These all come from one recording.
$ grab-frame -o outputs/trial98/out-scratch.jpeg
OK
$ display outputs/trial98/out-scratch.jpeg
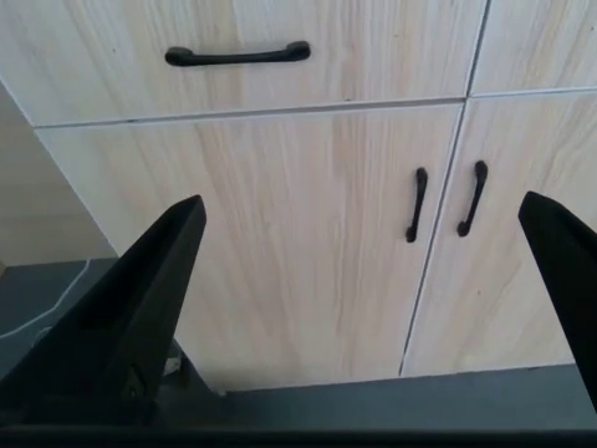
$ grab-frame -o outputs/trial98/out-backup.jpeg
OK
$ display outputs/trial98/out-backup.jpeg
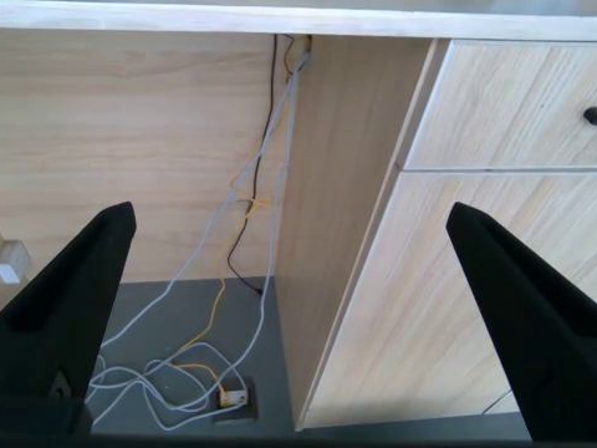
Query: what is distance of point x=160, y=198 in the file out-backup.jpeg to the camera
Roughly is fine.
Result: approximately 0.99 m
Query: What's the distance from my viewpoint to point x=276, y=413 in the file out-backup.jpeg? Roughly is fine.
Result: approximately 1.01 m
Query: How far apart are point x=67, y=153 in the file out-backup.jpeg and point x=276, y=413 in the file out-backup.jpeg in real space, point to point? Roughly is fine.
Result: approximately 0.77 m
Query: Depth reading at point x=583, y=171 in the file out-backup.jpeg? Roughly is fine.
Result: approximately 0.45 m
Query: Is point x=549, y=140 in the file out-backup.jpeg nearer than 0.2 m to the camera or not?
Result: nope
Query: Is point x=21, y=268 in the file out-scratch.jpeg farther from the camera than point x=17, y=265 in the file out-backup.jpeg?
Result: yep
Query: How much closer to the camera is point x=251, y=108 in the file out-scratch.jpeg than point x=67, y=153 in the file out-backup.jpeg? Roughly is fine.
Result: 0.45 m
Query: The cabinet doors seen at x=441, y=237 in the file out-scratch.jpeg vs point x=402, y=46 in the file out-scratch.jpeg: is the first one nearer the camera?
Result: nope
